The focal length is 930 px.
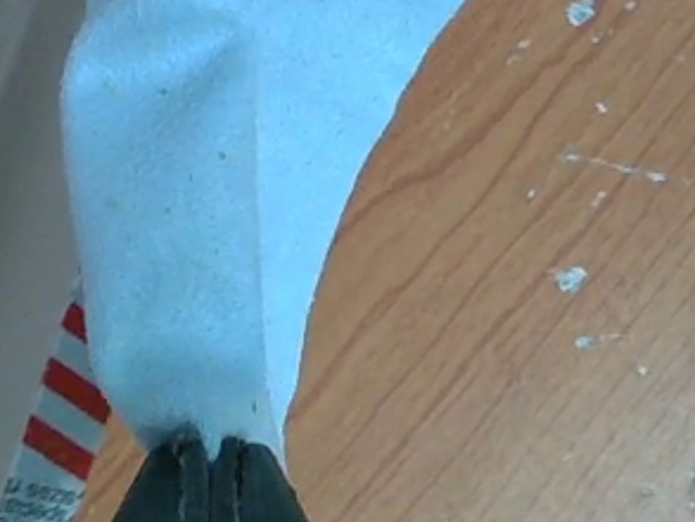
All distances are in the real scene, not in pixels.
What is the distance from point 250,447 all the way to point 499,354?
0.349 ft

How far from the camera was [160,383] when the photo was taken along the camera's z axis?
94 millimetres

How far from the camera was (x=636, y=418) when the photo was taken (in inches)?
7.65

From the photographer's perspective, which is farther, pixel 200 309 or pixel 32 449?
pixel 32 449

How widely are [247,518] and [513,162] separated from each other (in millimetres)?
131

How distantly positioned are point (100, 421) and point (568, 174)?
11.1cm

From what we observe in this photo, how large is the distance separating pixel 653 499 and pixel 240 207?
0.127 meters

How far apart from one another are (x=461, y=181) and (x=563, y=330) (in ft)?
0.115

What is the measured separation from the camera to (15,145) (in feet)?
0.518

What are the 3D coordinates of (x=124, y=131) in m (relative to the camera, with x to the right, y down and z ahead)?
(-0.023, -0.013, 0.092)

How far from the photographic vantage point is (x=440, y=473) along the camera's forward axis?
0.186 meters

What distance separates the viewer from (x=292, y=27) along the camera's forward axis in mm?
114

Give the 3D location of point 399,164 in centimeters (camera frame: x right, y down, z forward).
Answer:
(1.0, -1.9, 18.9)

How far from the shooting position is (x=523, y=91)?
0.642 feet

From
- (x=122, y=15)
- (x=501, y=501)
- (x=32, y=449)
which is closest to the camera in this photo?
(x=122, y=15)

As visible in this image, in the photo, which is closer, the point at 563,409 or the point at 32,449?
the point at 32,449

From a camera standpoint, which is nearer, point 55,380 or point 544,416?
point 55,380

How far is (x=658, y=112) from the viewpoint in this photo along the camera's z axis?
0.659 ft

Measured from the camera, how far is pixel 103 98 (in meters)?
0.091

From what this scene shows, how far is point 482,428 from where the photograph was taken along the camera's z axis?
18.8 centimetres

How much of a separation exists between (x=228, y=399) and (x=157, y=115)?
30 millimetres

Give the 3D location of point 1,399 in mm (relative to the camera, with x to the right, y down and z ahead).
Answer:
(-50, 20, 132)

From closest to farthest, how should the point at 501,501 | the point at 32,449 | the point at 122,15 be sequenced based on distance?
the point at 122,15 < the point at 32,449 < the point at 501,501
